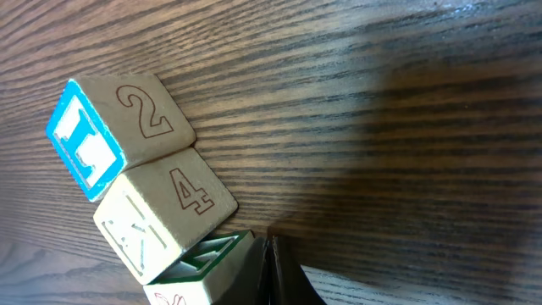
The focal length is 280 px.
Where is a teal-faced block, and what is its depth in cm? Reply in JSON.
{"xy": [119, 127], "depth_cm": 8.0}
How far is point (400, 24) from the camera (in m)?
0.066
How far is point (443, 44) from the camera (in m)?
0.063
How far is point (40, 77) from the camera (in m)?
0.140
